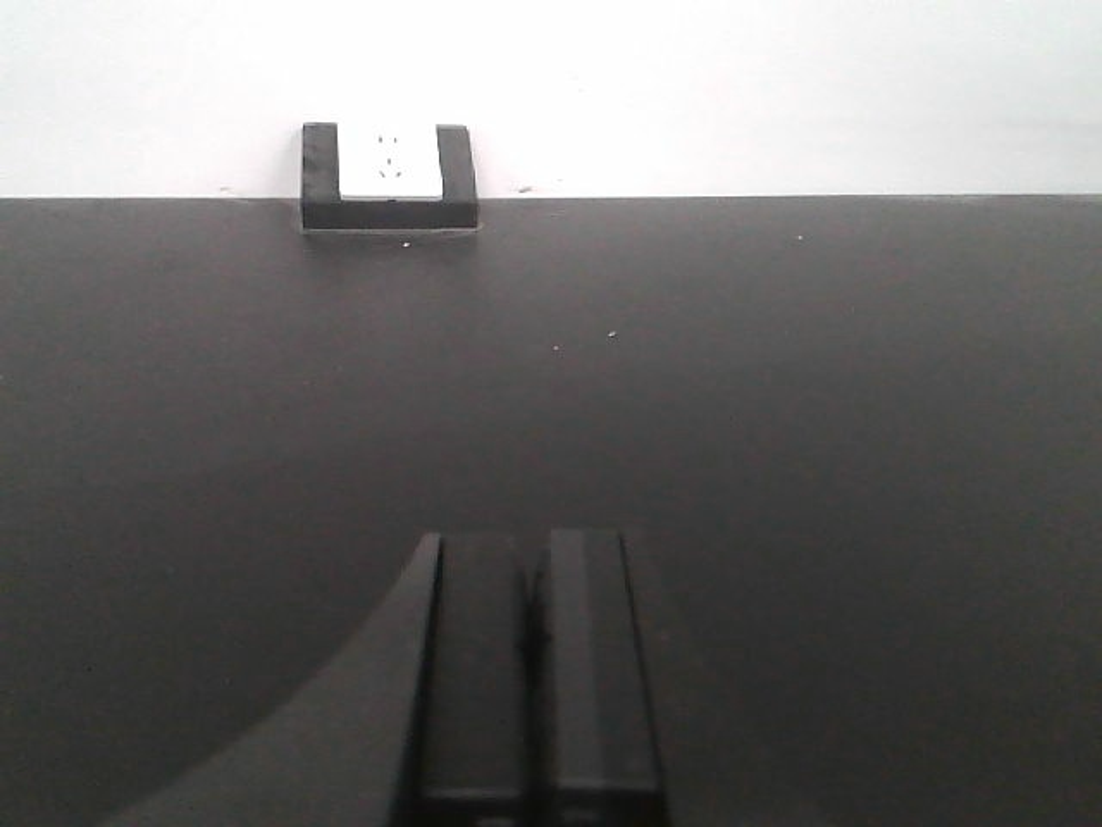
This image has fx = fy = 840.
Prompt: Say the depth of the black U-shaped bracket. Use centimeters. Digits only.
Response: 70.8

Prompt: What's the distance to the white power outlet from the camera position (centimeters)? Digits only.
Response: 73.2

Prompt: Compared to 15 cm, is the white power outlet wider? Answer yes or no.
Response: No.

